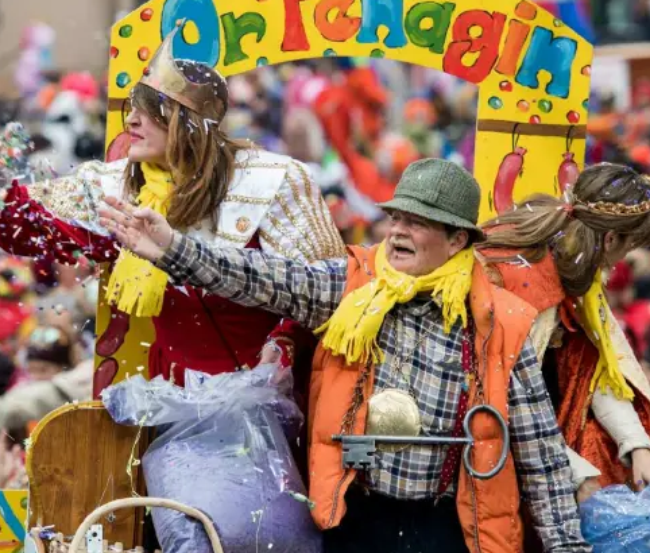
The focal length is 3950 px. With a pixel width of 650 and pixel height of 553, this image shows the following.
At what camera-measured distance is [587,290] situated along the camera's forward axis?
12015 millimetres

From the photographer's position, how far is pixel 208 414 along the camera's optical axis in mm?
11385

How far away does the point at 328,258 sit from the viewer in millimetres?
11828

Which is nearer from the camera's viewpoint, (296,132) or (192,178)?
(192,178)

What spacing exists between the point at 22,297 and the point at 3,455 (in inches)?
269

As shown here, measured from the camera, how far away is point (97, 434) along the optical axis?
11.8 metres

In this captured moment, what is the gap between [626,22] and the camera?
49984 millimetres

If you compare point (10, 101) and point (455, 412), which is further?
point (10, 101)

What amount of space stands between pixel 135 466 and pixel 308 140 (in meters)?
24.3

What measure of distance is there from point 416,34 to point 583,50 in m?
0.63

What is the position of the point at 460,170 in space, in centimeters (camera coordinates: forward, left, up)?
(1126, -39, 30)

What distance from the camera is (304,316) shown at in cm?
1129

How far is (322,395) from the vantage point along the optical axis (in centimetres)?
1113

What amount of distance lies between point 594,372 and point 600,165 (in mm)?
639

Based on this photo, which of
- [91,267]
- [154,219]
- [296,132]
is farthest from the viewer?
[296,132]

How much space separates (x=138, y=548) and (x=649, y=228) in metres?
1.88

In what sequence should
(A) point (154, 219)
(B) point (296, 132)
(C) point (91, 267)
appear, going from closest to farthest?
(A) point (154, 219) → (C) point (91, 267) → (B) point (296, 132)

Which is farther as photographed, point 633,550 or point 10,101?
point 10,101

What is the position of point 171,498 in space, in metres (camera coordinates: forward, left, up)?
(11.05, 0.43, -0.62)

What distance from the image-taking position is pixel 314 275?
1134cm

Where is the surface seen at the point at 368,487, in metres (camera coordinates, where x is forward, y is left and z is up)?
(11.00, -0.12, -0.59)

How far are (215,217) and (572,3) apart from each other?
28.6 m

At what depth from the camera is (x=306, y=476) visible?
11.7m
